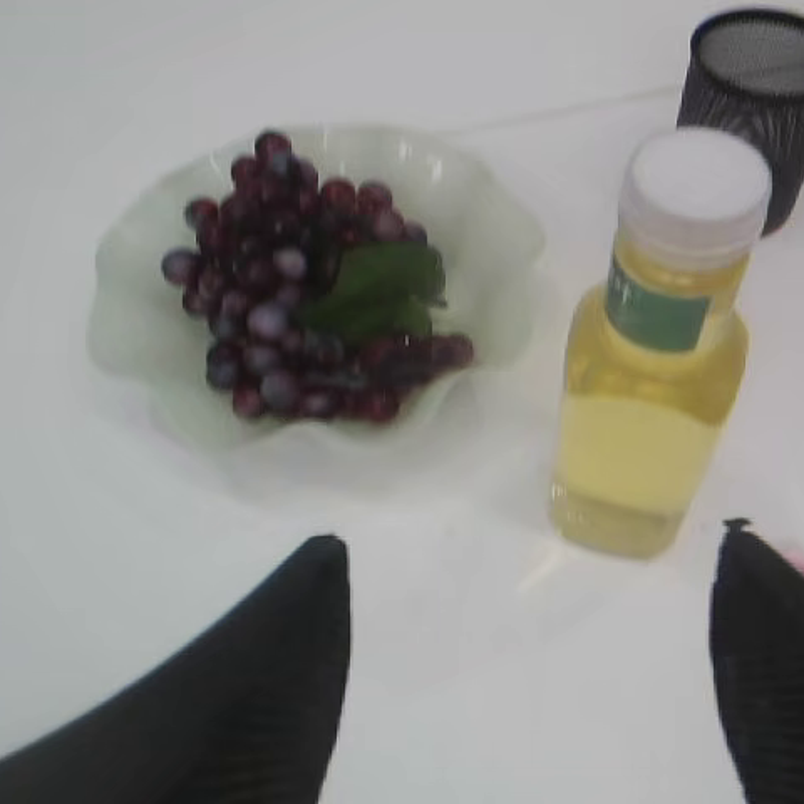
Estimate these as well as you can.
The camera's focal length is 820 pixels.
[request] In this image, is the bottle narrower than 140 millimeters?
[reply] yes
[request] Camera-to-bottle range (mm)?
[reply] about 253 millimeters
